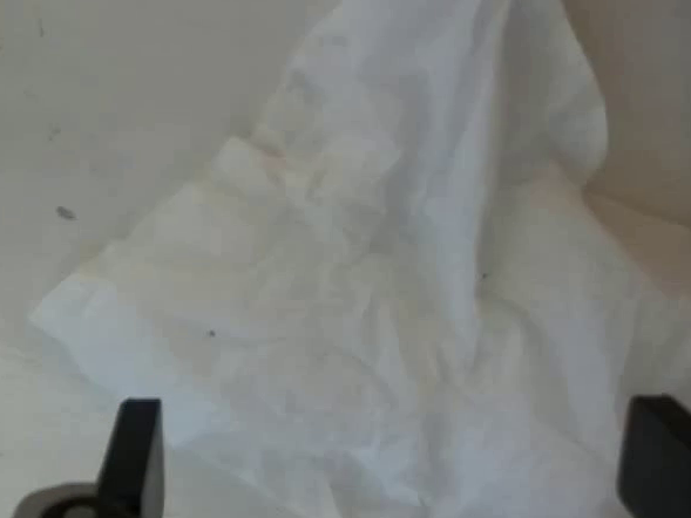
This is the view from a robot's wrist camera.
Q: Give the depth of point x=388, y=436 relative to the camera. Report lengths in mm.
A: 273
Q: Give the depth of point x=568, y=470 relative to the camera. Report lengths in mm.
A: 274
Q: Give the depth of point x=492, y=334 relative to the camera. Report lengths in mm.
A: 270
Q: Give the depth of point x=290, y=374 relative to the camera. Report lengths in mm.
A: 260
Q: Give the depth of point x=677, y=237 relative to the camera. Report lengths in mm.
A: 313
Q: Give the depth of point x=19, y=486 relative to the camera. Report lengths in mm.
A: 259
